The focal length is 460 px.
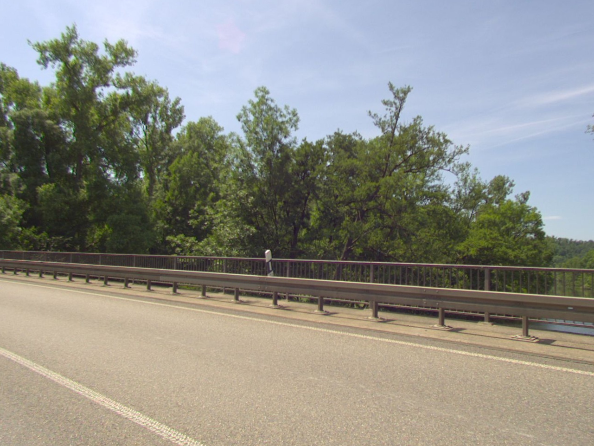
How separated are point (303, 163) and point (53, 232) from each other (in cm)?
3334

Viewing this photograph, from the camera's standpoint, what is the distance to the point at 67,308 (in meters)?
10.9

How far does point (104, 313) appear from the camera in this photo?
1008 cm

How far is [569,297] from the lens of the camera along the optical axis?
590 centimetres

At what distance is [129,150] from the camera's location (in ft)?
200

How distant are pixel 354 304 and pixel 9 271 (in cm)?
1108

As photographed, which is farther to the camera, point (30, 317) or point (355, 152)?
point (355, 152)

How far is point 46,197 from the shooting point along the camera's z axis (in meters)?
52.9

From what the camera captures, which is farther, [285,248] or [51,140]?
[51,140]

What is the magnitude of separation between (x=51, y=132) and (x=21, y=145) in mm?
5278

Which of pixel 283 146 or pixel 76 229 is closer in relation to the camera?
pixel 283 146

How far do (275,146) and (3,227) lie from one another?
33899 millimetres

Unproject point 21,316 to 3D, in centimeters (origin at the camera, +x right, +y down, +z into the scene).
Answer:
(-571, 190, 979)

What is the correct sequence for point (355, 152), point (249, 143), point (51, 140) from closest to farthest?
point (249, 143) → point (355, 152) → point (51, 140)

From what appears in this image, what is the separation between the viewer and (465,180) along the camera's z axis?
54.0m

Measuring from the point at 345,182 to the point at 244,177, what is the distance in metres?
8.74

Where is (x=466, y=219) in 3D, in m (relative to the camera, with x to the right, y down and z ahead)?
(20.61, -0.40, 55.46)

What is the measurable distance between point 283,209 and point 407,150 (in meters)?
8.95

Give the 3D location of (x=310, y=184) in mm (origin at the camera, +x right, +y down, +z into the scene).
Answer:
(870, -2290, 27968)

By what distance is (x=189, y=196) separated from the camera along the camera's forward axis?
71.1 meters

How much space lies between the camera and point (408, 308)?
29.5 ft

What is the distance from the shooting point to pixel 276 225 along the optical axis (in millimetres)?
30026

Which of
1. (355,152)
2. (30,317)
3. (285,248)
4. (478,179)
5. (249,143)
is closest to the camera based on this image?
(30,317)
